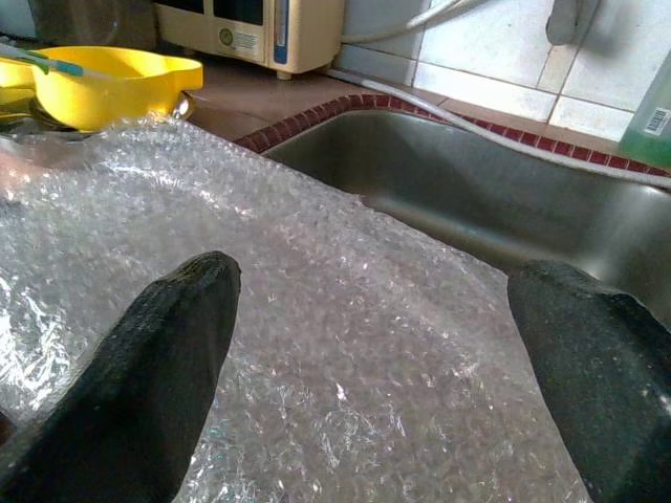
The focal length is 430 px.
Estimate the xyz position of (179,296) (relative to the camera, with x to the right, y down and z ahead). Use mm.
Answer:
(-27, 9, 74)

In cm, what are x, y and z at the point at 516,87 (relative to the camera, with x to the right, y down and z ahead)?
(23.0, -19.6, 52.6)

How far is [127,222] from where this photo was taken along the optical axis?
20.9cm

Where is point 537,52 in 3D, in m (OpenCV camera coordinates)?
(0.243, -0.227, 0.498)

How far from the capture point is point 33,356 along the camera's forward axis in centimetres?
15.4

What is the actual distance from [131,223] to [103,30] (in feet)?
1.28

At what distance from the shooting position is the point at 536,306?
9.0 cm

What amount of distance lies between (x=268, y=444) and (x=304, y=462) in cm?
1.3

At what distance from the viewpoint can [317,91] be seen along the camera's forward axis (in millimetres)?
512

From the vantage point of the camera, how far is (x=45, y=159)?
0.832ft

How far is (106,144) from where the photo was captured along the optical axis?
26.3cm

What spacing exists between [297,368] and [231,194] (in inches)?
4.56

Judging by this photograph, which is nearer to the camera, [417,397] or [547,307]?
[547,307]

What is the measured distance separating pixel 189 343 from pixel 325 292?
10.9cm

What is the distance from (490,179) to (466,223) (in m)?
0.07

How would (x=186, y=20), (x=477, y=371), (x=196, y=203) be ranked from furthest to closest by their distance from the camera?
(x=186, y=20) > (x=196, y=203) > (x=477, y=371)

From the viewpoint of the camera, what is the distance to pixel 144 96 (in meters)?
0.31

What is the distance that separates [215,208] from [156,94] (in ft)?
0.49

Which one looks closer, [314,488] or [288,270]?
[314,488]

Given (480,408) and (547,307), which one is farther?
(480,408)

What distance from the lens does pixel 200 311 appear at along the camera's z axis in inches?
3.02

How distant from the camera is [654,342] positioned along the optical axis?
0.209 feet

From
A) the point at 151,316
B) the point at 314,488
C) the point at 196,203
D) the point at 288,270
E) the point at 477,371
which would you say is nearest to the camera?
the point at 151,316
